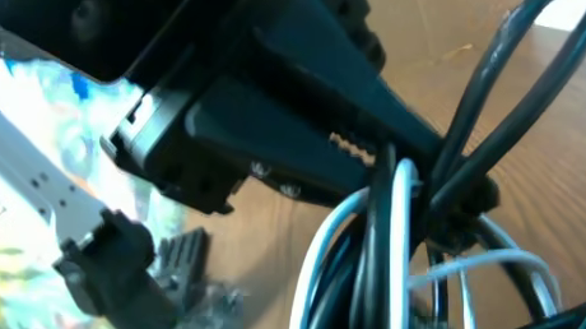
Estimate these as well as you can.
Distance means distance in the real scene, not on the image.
> how far the spot at [340, 112] from the spot at [468, 217]
4.3 cm
> So is the spot at [468, 217] further from the camera than 26 cm, would you say? Answer yes or no.
no
> For this photo, is the spot at [260, 195] or the spot at [287, 125] closer to the camera?
the spot at [287, 125]
> The spot at [375, 146] — depth?
11.0 cm
> The spot at [340, 112] or the spot at [19, 263], farther from camera?
the spot at [19, 263]
> depth from camera for the spot at [126, 38]
10.6 cm
> The spot at [19, 263] to the spot at [375, 146], how far?
125.6 cm
